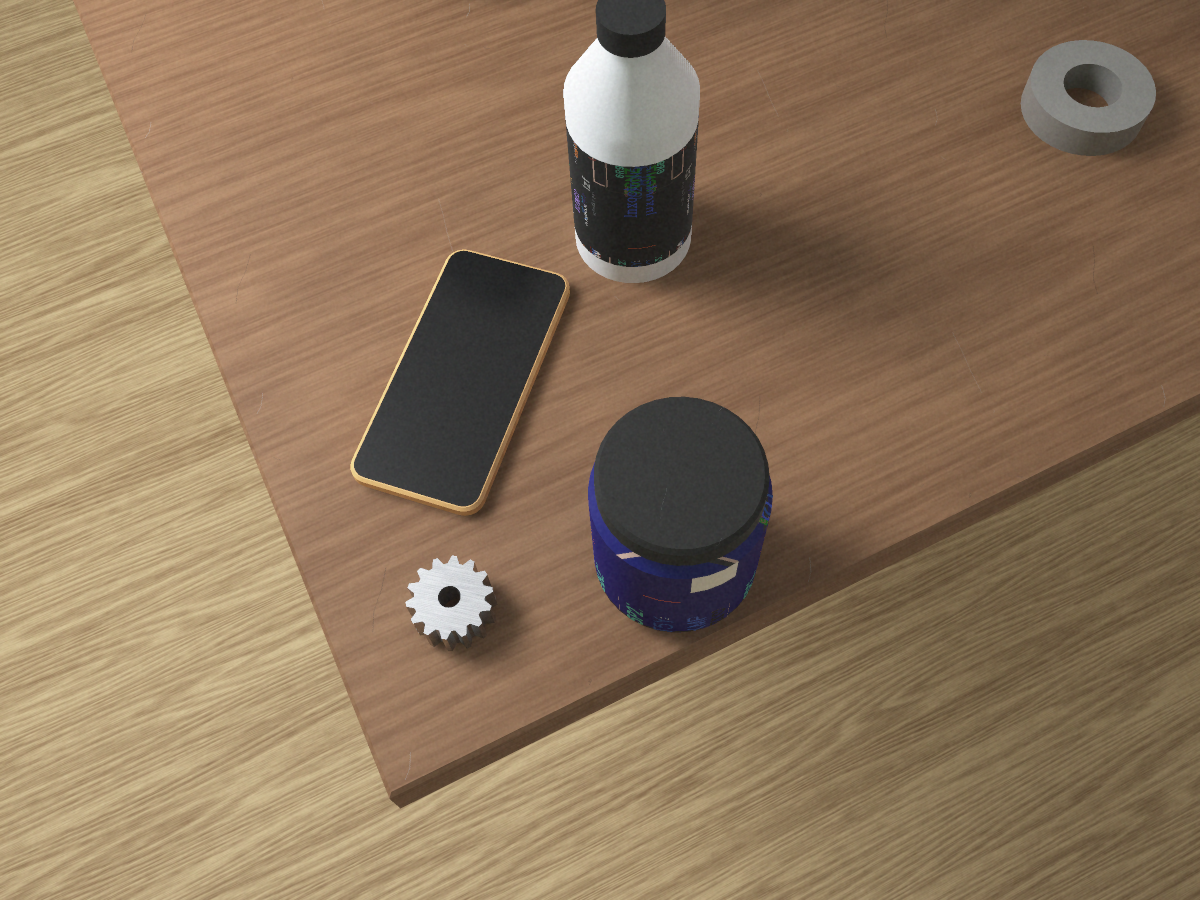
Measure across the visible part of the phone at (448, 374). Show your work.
Physical size ≈ 7.1 cm
Edge pixels: (401, 355), (524, 405)
Apparent size = √((524 - 401)² + (405 - 355)²) = 133 px
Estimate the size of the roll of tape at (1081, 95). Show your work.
Physical size ≈ 6.6 cm
Edge pixels: (1030, 75), (1144, 120)
Apparent size = √((1144 - 1030)² + (120 - 75)²) = 123 px
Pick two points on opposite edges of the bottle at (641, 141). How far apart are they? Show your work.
Physical size ≈ 6.0 cm
Edge pixels: (567, 141), (696, 141)
Apparent size = 696 - 567 = 129 px
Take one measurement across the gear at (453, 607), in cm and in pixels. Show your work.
Physical size ≈ 4.4 cm
Edge pixels: (434, 559), (469, 647)
Apparent size = √((469 - 434)² + (647 - 559)²) = 95 px
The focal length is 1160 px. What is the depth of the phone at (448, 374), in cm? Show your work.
Depth = focal length × physical size / apparent size = 1160 × 7.1 / 133 = 61.9 cm
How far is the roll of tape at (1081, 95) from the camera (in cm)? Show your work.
Depth = focal length × physical size / apparent size = 1160 × 6.6 / 123 = 62.2 cm
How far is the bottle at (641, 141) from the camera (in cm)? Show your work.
Depth = focal length × physical size / apparent size = 1160 × 6.0 / 129 = 54.0 cm
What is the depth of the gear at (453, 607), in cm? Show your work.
Depth = focal length × physical size / apparent size = 1160 × 4.4 / 95 = 53.7 cm
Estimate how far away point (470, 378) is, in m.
0.591
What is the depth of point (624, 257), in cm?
60.2
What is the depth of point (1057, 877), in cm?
115.3
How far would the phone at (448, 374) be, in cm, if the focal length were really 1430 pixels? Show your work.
Depth = focal length × physical size / apparent size = 1430 × 7.1 / 133 = 76.3 cm
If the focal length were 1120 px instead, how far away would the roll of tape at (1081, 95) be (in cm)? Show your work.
Depth = focal length × physical size / apparent size = 1120 × 6.6 / 123 = 60.1 cm
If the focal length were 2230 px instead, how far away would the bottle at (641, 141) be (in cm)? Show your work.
Depth = focal length × physical size / apparent size = 2230 × 6.0 / 129 = 103.7 cm
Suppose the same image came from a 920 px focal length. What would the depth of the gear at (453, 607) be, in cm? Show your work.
Depth = focal length × physical size / apparent size = 920 × 4.4 / 95 = 42.6 cm
